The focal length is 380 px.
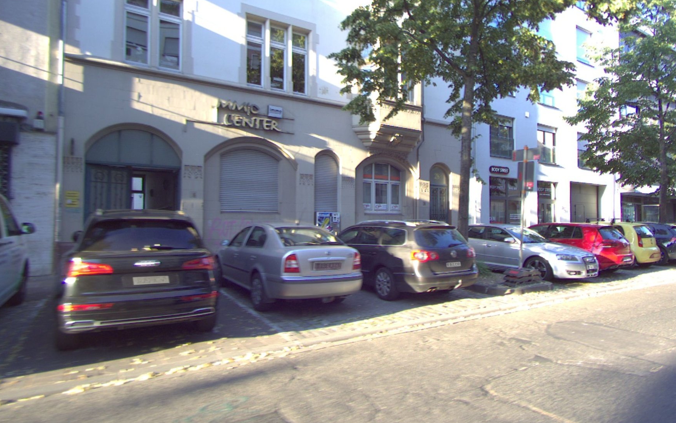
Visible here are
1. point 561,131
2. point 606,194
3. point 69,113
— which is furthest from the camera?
point 606,194

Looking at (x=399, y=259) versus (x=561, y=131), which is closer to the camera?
(x=399, y=259)

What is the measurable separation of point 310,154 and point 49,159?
7341 millimetres

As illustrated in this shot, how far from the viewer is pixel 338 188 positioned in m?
13.8

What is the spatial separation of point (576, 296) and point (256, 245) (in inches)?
256

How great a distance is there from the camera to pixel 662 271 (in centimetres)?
1130

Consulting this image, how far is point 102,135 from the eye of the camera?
33.2 ft

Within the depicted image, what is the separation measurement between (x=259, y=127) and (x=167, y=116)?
108 inches

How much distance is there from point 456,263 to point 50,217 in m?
9.62

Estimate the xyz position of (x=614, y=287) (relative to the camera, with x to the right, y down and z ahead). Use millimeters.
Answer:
(6328, 1676, 8898)

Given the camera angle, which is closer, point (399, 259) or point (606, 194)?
point (399, 259)

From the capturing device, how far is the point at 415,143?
619 inches

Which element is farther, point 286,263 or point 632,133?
point 632,133

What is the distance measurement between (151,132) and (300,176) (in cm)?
472

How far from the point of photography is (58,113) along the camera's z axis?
30.5ft

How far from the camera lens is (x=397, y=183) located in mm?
15769

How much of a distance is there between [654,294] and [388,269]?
556cm

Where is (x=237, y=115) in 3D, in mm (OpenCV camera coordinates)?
(-3157, -2875, 11816)

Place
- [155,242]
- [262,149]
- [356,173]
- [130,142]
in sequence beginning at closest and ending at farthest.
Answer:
[155,242]
[130,142]
[262,149]
[356,173]

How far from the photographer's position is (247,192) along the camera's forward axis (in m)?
12.4

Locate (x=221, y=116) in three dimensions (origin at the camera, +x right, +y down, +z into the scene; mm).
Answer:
(-3560, -2782, 11556)

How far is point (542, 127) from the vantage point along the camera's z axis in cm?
2086

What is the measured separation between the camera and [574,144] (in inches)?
876
